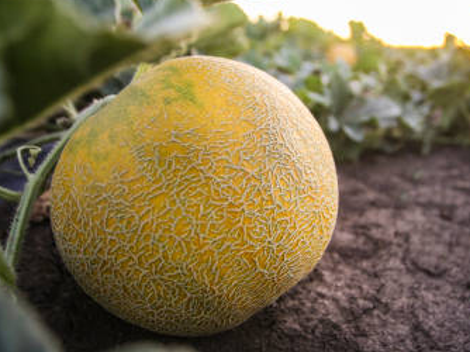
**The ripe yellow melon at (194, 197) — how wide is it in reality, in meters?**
roughly 0.159 m

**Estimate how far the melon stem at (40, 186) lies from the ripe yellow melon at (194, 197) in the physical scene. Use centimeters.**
Close to 8.7 cm.

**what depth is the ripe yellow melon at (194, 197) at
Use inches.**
Roughly 11.8 in from the viewpoint.

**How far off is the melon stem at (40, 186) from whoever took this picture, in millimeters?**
Approximately 304 mm.

